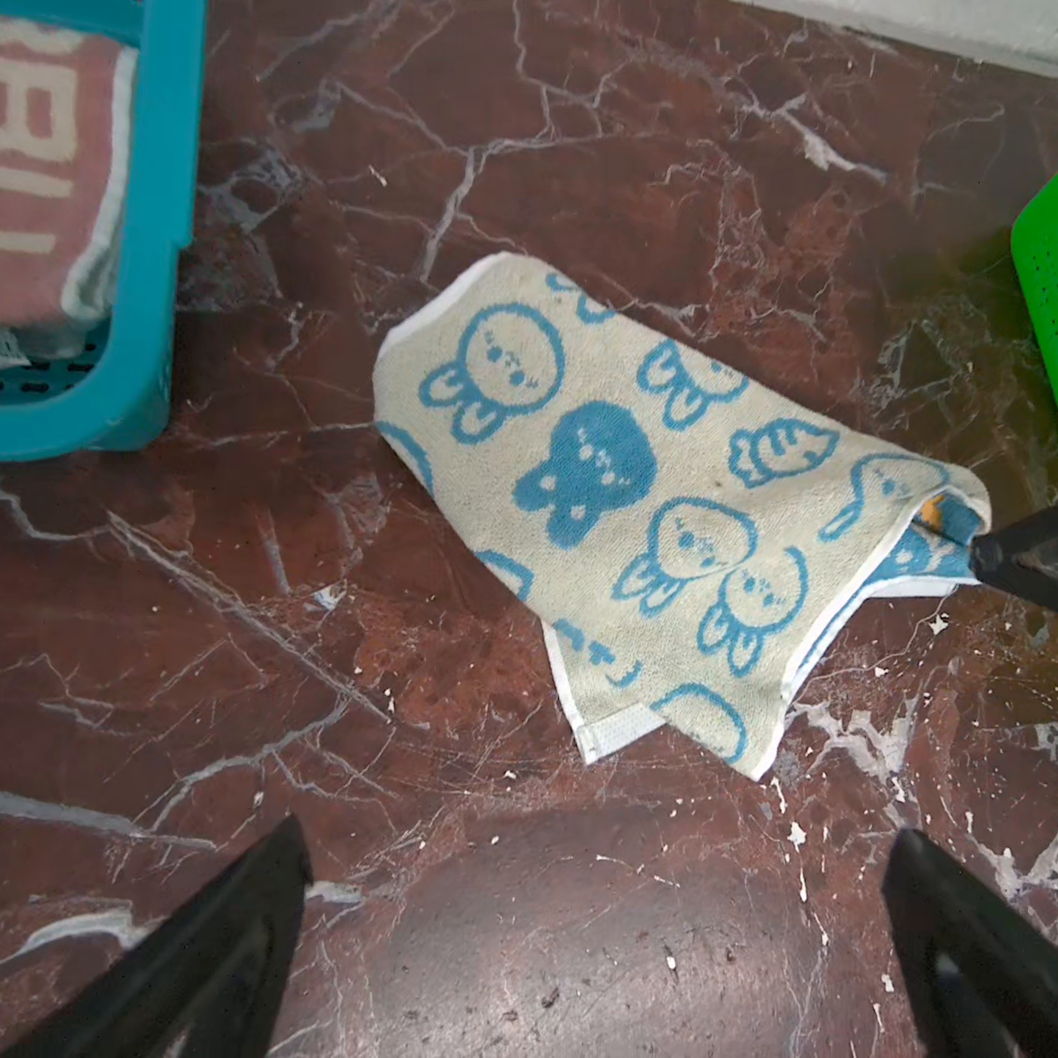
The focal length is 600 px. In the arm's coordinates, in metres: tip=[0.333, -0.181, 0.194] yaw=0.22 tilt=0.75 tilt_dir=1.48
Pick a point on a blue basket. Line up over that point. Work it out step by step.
Blue basket: pixel (63, 402)
Going straight down, the gripper lands at: (473, 753)
Error right in the picture ≈ -0.121 m
Error up in the picture ≈ 0.096 m
Picture right, in the arm's axes = (cos(yaw), sin(yaw)) = (cos(0.22), sin(0.22)) = (0.976, 0.218)
Picture up, in the arm's axes = (-sin(yaw), cos(yaw)) = (-0.218, 0.976)
Move = error right × picture right + error up × picture up = -0.121 × (0.976, 0.218) + 0.096 × (-0.218, 0.976) = (-0.139, 0.067) m
Goal = tip + move = (0.333, -0.181) + (-0.139, 0.067) = (0.194, -0.114) m
Length of the move = √((-0.139)² + 0.067²) = 0.154 m
Lined up to begin with (within 0.02 m)? 0.154 ≥ 0.02, so no
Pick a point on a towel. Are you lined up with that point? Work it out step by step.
Towel: pixel (687, 519)
Going straight down, the gripper lands at: (473, 753)
Error right in the picture ≈ 0.100 m
Error up in the picture ≈ 0.103 m
Picture right, in the arm's axes = (cos(yaw), sin(yaw)) = (cos(0.22), sin(0.22)) = (0.976, 0.218)
Picture up, in the arm's axes = (-sin(yaw), cos(yaw)) = (-0.218, 0.976)
Move = error right × picture right + error up × picture up = 0.100 × (0.976, 0.218) + 0.103 × (-0.218, 0.976) = (0.075, 0.122) m
Goal = tip + move = (0.333, -0.181) + (0.075, 0.122) = (0.408, -0.059) m
Length of the move = √(0.075² + 0.122²) = 0.143 m
Lined up (within 0.02 m)? 0.143 ≥ 0.02, so no
